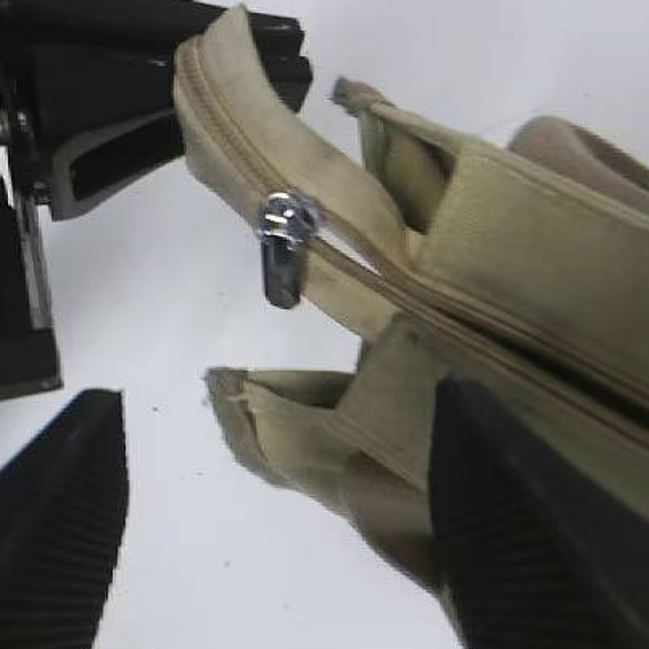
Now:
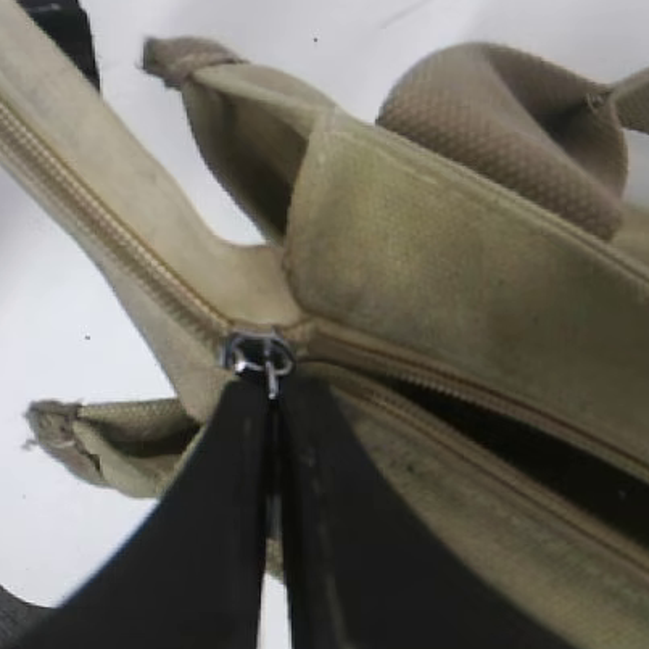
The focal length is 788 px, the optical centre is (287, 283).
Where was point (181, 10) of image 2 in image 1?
hidden
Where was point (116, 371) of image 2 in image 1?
[171, 434]
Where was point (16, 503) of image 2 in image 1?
hidden
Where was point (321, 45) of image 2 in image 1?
hidden
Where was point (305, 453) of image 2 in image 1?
on the gripper
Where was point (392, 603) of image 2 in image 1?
on the gripper
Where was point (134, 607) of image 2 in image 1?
on the gripper
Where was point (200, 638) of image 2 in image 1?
on the gripper
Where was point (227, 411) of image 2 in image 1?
on the gripper
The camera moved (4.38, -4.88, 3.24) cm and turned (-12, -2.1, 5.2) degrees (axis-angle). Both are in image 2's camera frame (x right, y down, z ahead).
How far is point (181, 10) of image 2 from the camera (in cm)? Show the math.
In image 1: hidden, so can't triangulate
Depth by eye ≈ 37.9 cm
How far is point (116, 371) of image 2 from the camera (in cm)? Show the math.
In image 1: (171, 434)
Lens distortion: small
With the camera's turn undone = (171, 434) rotated by (12, 2.1, -5.2) degrees = (209, 275)
Parallax in y = 275 - 371 = -96 px
Pixels from centre = 275 - 283 = -8 px
Depth = (focal length * move down - pixels from centre * move ahead) / parallax = (788 * (-4.88) - (-8) * 3.24) / (-96) = (-3845.44 - (-25.92)) / (-96) = -3819.52 / (-96) = 39.8 cm
